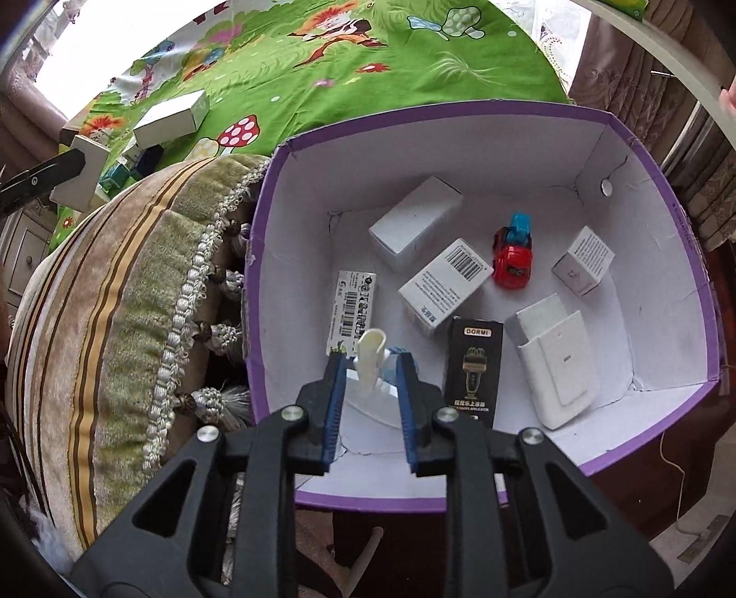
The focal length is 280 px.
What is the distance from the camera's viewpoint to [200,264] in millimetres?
126

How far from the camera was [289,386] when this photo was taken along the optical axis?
0.162m

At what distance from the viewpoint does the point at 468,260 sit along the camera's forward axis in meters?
0.206

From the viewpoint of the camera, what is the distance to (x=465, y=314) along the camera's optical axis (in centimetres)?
22.9

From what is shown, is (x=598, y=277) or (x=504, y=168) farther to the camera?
(x=504, y=168)

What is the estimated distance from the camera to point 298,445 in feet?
0.234

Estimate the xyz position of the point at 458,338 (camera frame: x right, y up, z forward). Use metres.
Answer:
(0.060, -0.037, 0.191)

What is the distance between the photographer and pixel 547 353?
6.81 inches

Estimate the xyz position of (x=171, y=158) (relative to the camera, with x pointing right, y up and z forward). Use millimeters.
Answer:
(-239, 151, 249)

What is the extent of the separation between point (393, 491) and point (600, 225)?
0.993 feet

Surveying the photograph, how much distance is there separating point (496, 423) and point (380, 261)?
17.5 cm

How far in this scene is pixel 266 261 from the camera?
0.170 m

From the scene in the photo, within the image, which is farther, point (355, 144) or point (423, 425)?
point (355, 144)

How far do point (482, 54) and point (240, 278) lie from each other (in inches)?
11.94

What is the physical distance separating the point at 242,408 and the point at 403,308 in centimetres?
15.5

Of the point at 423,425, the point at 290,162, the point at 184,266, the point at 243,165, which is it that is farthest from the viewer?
the point at 290,162

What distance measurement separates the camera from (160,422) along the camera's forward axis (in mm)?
83
